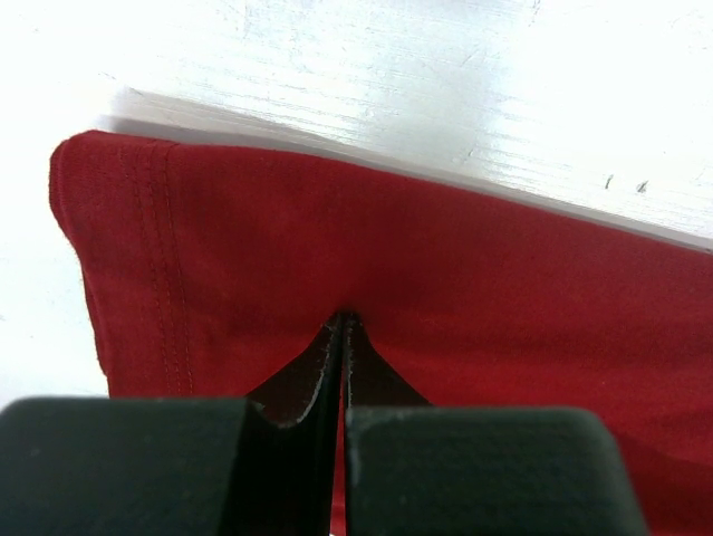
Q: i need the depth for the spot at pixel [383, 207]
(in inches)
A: The spot at pixel [383, 207] sits about 4.6 inches away.
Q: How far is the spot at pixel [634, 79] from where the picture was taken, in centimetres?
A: Roughly 9.0 centimetres from the viewpoint.
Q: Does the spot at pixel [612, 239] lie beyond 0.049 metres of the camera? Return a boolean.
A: True
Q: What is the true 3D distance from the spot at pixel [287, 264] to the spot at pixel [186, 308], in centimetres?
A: Just about 4.5 centimetres.
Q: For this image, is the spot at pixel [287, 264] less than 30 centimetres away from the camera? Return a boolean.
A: True
